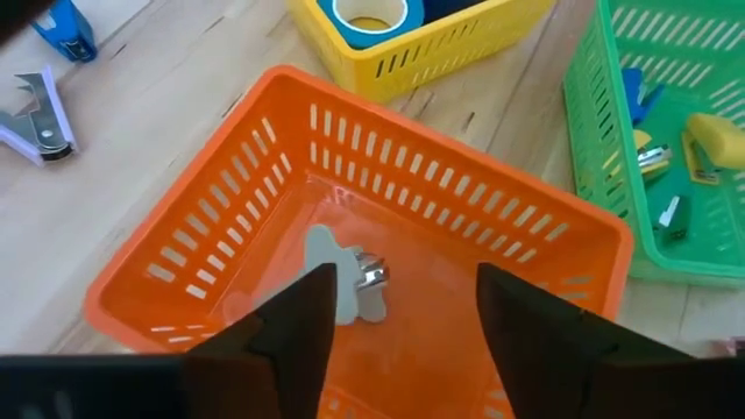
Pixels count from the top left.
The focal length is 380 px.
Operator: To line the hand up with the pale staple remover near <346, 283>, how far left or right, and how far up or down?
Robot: 20 mm left, 13 mm down
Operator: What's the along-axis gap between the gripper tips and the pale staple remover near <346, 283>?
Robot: Approximately 20 mm
